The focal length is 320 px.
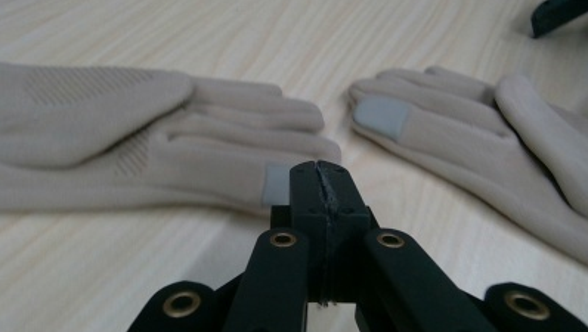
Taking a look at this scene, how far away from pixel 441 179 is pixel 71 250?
17.9 cm

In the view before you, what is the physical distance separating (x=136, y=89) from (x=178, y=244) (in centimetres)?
8.2

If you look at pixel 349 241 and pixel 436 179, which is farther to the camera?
pixel 436 179

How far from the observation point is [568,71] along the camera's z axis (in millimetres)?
220

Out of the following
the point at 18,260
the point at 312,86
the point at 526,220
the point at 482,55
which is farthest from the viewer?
the point at 482,55

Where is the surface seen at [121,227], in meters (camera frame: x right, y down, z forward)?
(-0.079, 0.028, 0.144)

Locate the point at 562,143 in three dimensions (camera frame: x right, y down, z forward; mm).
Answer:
(136, -11, 164)

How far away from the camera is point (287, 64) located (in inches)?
8.20

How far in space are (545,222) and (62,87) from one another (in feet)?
0.83

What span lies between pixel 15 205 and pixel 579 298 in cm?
25.6

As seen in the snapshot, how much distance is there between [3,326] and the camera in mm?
121

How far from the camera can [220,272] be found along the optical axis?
137mm

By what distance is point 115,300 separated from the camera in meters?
0.13

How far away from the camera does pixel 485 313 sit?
0.06m

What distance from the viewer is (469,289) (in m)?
0.14

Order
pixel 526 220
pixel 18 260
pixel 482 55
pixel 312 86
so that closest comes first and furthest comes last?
pixel 18 260
pixel 526 220
pixel 312 86
pixel 482 55

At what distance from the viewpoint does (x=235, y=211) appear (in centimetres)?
15.2

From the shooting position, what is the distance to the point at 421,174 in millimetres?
169

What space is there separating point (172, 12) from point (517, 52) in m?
0.25

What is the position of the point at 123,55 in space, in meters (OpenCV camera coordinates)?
(-0.110, -0.071, 0.204)

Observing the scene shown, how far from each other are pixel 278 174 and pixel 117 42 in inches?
6.25

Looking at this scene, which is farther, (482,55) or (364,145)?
(482,55)

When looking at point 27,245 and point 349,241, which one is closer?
point 349,241
